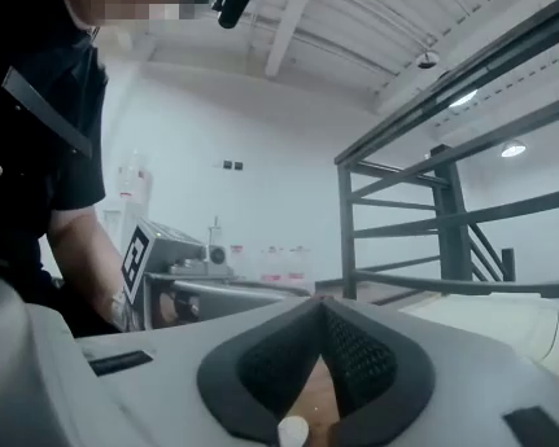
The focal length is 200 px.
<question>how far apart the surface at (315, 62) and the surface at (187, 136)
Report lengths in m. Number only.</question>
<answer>2.36</answer>
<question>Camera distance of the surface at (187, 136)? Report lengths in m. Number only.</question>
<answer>2.34</answer>
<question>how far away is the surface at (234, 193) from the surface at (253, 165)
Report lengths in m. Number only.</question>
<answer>0.45</answer>
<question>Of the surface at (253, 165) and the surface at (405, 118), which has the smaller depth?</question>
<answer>surface at (405, 118)</answer>
